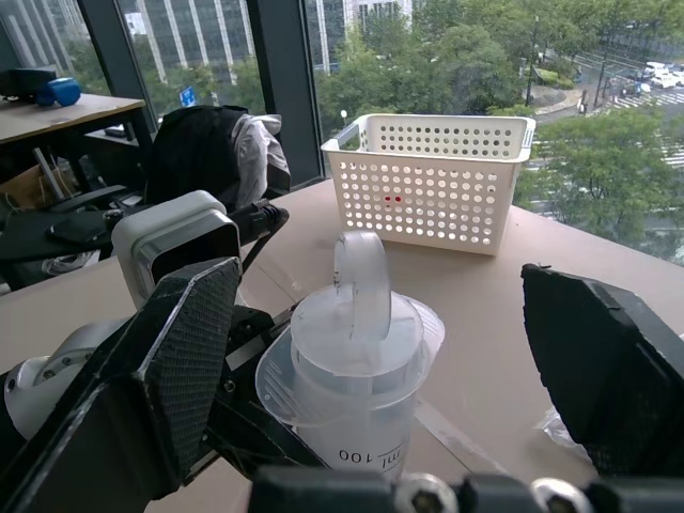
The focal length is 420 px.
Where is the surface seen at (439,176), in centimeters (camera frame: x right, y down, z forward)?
(12.0, -9.0, 48.6)

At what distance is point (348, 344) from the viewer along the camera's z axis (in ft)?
0.424

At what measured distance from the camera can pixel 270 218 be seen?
230 millimetres

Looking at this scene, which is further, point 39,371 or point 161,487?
point 39,371

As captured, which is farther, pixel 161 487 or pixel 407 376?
pixel 407 376

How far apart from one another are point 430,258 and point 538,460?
27.7 cm

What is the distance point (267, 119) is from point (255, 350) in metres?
1.047

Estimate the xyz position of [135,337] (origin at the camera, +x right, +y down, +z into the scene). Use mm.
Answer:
(-31, 13, 65)

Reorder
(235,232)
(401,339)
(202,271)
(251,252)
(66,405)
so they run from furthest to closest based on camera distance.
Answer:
(251,252)
(235,232)
(401,339)
(202,271)
(66,405)

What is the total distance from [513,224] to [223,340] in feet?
1.792

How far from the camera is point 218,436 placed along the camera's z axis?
5.89 inches

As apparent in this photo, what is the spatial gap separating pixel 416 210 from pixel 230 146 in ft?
2.312

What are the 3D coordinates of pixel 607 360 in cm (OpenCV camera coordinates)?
(4.6, 1.8, 7.0)

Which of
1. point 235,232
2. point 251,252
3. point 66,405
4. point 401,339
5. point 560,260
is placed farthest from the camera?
point 560,260

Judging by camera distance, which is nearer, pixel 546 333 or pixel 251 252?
pixel 546 333

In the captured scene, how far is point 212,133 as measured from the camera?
110.7cm

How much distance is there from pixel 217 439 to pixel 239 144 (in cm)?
100.4

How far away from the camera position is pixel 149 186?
120.2 cm

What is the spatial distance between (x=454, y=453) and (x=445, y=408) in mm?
40

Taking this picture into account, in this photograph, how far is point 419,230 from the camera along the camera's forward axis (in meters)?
0.539

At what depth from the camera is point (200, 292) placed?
0.258 ft

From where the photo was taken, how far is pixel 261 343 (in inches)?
7.17

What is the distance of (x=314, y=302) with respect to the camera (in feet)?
0.464
